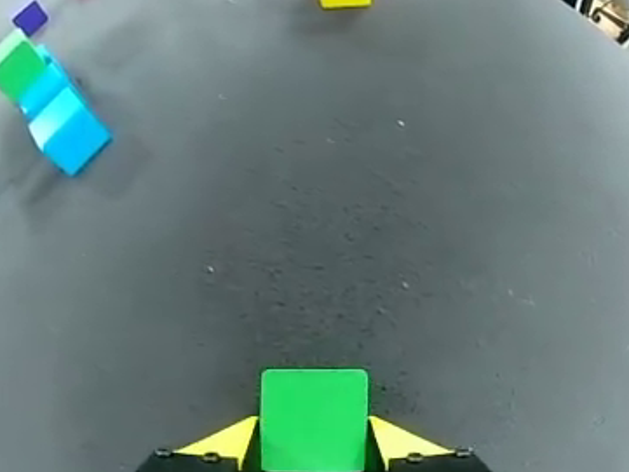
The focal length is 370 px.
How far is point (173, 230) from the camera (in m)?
0.145
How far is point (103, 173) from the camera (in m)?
0.157
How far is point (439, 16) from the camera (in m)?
0.167
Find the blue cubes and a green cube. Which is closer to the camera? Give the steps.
Blue cubes: pixel (65, 126), depth ≈ 13.4 cm
Green cube: pixel (314, 420), depth ≈ 9.2 cm
Depths: 9.2 < 13.4
Closer to the camera: green cube
